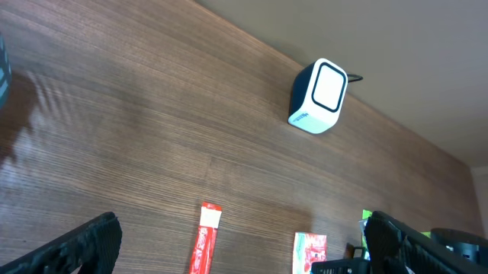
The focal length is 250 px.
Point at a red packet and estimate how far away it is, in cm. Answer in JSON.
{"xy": [200, 262], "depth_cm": 33.9}
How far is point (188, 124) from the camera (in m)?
0.392
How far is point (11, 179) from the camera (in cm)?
26.9
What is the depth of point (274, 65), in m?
0.526
